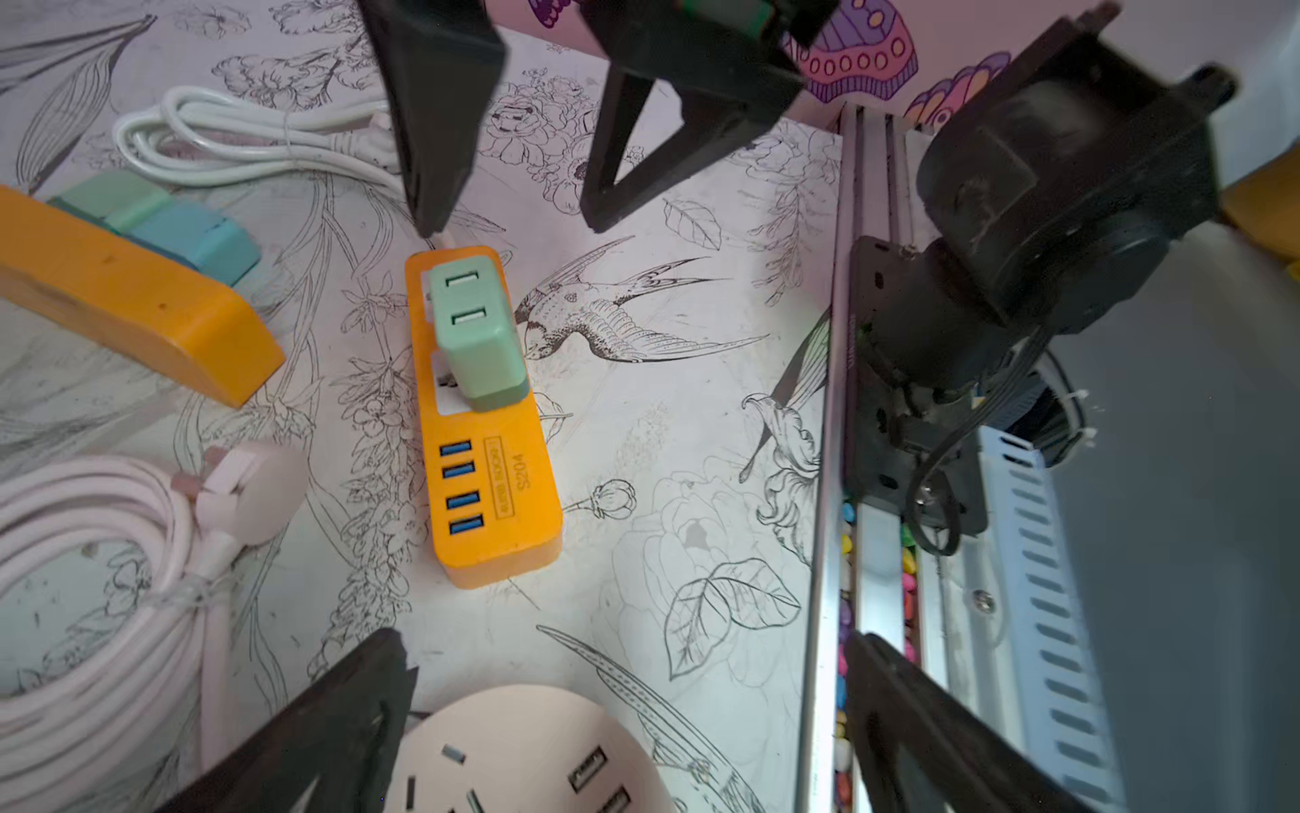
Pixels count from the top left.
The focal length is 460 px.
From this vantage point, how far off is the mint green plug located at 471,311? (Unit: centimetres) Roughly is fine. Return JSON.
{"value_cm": 17}
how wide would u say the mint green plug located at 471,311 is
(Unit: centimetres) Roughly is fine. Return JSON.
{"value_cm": 3}
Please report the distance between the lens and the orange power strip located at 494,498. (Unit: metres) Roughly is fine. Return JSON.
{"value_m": 0.18}
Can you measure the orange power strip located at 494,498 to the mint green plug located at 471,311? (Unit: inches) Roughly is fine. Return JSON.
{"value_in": 3}
